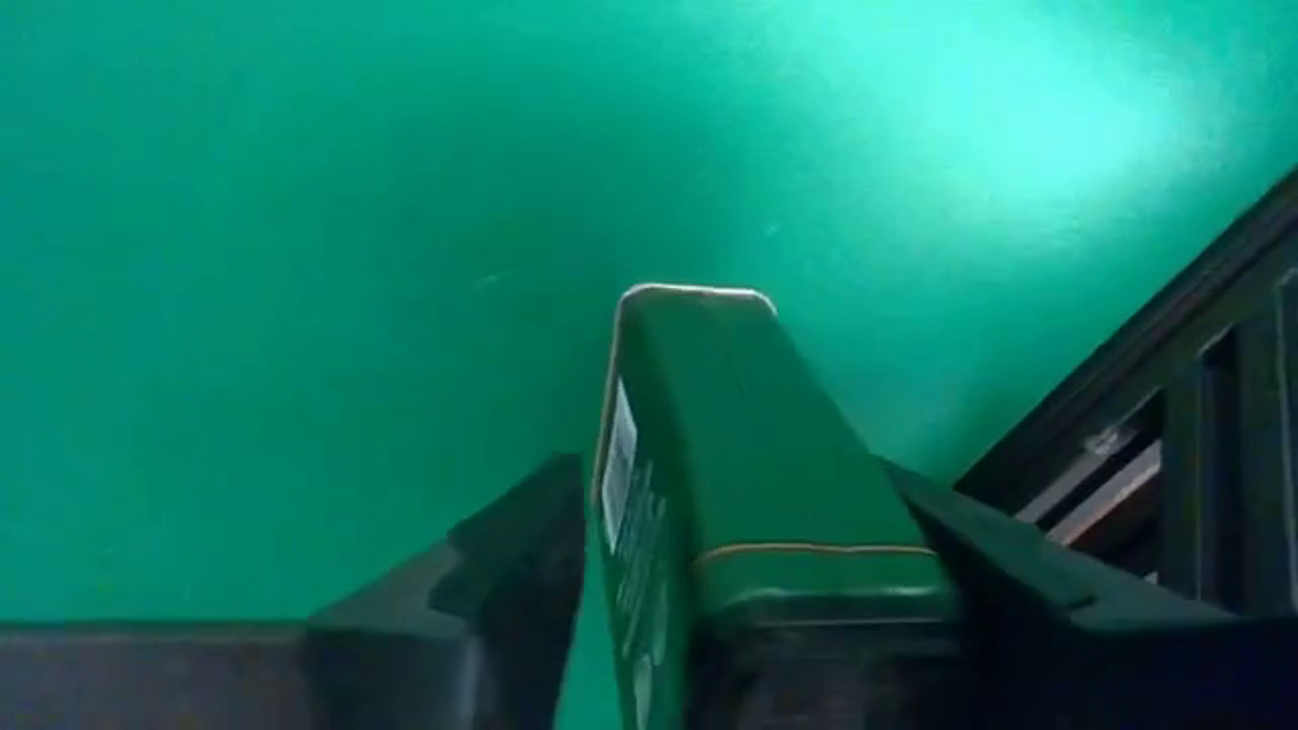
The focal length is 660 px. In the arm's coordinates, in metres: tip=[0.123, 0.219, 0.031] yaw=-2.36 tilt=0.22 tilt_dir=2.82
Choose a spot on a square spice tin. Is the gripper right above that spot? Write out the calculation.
Square spice tin: pixel (708, 406)
Where the gripper would land: (688, 356)
Offset right in the picture ~ -0.004 m
Offset up in the picture ~ 0.021 m (as if seen from straight overhead; perspective puts the point's pixel below the landing spot)
Picture right, in the arm's axes = (cos(yaw), sin(yaw)) = (cos(-2.36), sin(-2.36)) = (-0.710, -0.704)
Picture up, in the arm's axes = (-sin(yaw), cos(yaw)) = (0.704, -0.710)
Move = offset right * picture right + offset up * picture up = -0.004 * (-0.710, -0.704) + 0.021 * (0.704, -0.710) = (0.018, -0.012) m
Goal = tip + move = (0.123, 0.219) + (0.018, -0.012) = (0.141, 0.207) m
Length of the move = sqrt(0.018**2 + (-0.012)**2) = 0.022 m
Lined up (within 0.02 m)? 0.022 >= 0.02, so no
